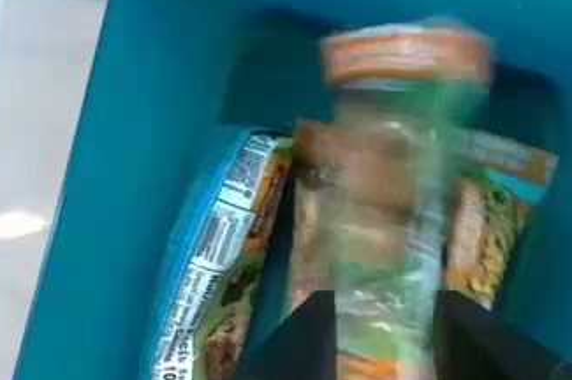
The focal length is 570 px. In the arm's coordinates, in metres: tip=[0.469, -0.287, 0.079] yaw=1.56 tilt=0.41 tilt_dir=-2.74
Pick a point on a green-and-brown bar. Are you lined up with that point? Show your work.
Green-and-brown bar: pixel (386, 231)
Where the gripper would land: (395, 288)
Error right in the image: about -0.003 m
Error up in the image: about 0.014 m
Image right, in the arm's axes = (cos(yaw), sin(yaw)) = (cos(1.56), sin(1.56)) = (0.011, 1.000)
Image up, in the arm's axes = (-sin(yaw), cos(yaw)) = (-1.000, 0.011)
Move = error right * image right + error up * image up = -0.003 * (0.011, 1.000) + 0.014 * (-1.000, 0.011) = (-0.014, -0.003) m
Goal = tip + move = (0.469, -0.287) + (-0.014, -0.003) = (0.455, -0.290) m
Distance to move = sqrt((-0.014)^2 + (-0.003)^2) = 0.014 m
Lined up (within 0.02 m)? 0.014 < 0.02, so yes
